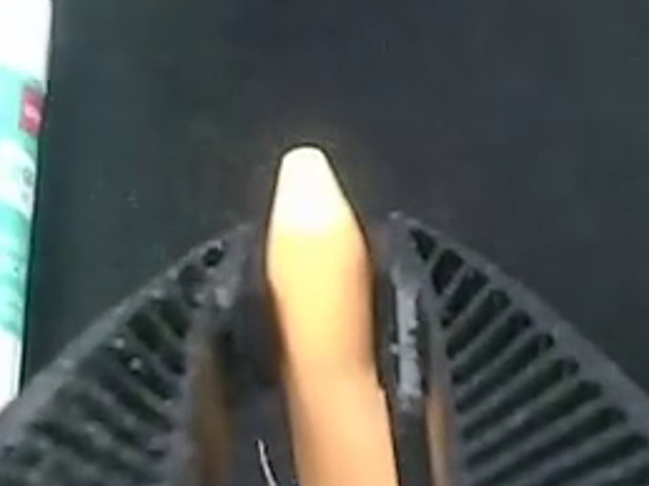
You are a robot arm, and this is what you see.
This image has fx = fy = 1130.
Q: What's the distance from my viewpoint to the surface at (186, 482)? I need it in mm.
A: 99 millimeters
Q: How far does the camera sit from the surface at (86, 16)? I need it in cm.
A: 22.7 centimeters
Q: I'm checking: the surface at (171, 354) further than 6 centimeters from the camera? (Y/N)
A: Y
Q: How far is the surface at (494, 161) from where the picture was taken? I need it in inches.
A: 9.4 inches
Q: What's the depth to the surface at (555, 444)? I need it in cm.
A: 9.8 centimeters
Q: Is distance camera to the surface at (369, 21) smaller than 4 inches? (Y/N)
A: N
